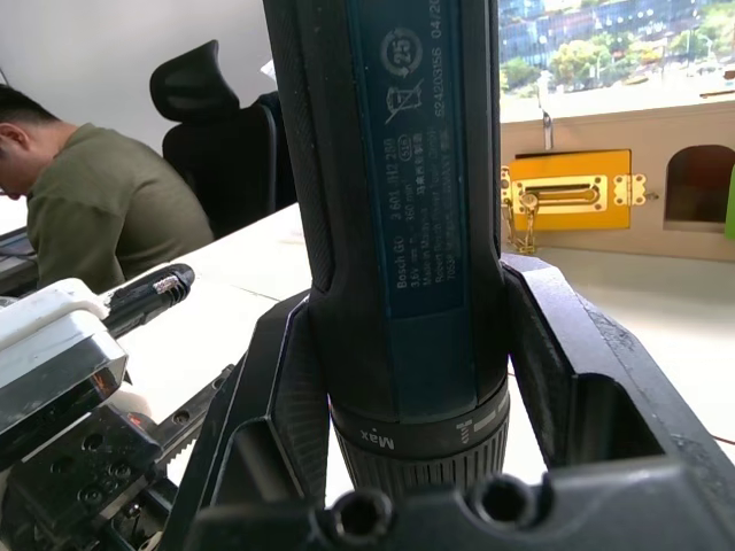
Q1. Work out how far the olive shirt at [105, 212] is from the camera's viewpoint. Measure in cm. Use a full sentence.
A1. In this image, the depth of the olive shirt at [105, 212] is roughly 80.7 cm.

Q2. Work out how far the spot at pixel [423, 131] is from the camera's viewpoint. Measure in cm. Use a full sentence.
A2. In this image, the depth of the spot at pixel [423, 131] is roughly 6.3 cm.

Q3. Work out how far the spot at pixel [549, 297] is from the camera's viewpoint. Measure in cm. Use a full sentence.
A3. In this image, the depth of the spot at pixel [549, 297] is roughly 6.9 cm.

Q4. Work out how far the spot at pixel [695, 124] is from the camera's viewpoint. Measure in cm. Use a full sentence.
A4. In this image, the depth of the spot at pixel [695, 124] is roughly 26.3 cm.

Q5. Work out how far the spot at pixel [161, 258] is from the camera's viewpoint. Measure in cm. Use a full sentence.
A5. In this image, the depth of the spot at pixel [161, 258] is roughly 86.0 cm.

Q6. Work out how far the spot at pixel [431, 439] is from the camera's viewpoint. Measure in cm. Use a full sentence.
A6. In this image, the depth of the spot at pixel [431, 439] is roughly 8.1 cm.

